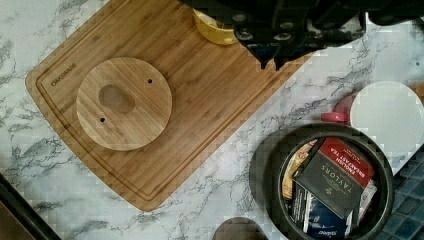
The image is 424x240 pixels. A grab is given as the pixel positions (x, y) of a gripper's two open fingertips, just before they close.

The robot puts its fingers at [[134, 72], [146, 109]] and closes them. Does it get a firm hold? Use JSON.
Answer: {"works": false, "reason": "misses"}

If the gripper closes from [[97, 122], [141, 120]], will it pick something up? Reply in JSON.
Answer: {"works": false, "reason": "misses"}

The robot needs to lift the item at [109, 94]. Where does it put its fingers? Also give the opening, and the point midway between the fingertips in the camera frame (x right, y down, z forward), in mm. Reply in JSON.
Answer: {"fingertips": [[110, 116], [126, 83]], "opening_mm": 51, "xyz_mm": [-137, -24, 431]}

